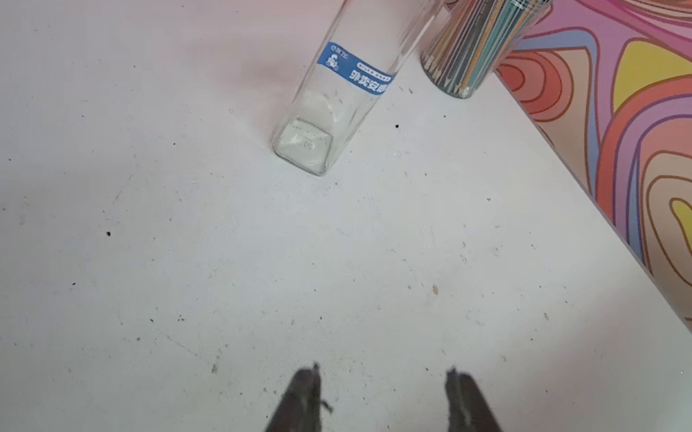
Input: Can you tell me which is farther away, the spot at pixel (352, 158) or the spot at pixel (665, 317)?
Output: That's the spot at pixel (665, 317).
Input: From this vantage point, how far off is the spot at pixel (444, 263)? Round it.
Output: The spot at pixel (444, 263) sits about 42 cm away.
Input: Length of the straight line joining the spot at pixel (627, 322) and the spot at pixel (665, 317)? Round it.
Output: Approximately 8 cm.
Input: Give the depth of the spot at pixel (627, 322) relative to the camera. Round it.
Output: Somewhere near 50 cm.
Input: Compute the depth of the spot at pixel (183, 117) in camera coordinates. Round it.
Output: Close to 37 cm.
